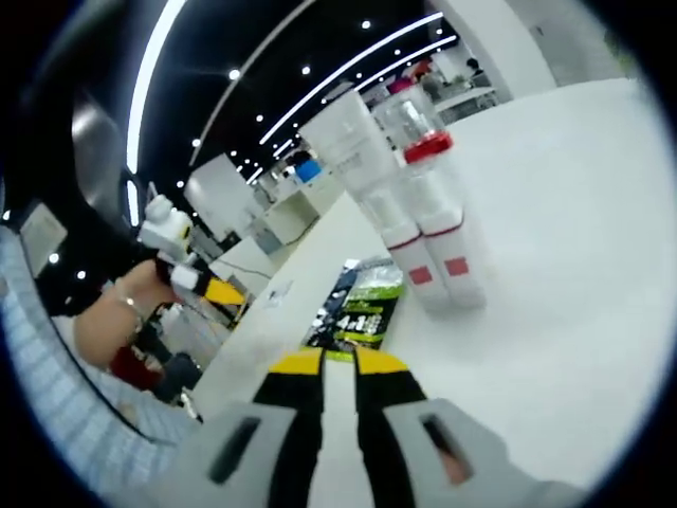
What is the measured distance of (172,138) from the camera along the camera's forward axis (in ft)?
7.91

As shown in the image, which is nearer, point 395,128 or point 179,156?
point 395,128

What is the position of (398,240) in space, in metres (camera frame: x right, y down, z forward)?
(0.039, -0.007, 0.144)

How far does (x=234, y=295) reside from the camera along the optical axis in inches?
9.76

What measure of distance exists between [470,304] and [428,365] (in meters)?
0.06

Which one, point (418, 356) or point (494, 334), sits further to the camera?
point (418, 356)

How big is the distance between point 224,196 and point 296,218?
1541mm

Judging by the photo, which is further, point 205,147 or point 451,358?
point 205,147

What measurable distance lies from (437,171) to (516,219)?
15.0 centimetres

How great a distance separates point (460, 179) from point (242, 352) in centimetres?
39.8

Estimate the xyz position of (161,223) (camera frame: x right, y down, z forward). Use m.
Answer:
(-0.243, -0.038, 0.228)

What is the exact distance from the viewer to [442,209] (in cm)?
12.0

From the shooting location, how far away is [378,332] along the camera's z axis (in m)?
0.20

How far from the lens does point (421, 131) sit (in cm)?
12.7

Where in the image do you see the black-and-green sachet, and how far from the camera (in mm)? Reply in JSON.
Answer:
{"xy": [355, 308], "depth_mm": 248}

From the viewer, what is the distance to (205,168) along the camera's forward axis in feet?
11.70

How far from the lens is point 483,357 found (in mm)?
118

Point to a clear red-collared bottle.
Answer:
(416, 121)

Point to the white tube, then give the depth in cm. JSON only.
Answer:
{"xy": [435, 277], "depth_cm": 15.0}

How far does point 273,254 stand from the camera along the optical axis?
373.1 cm
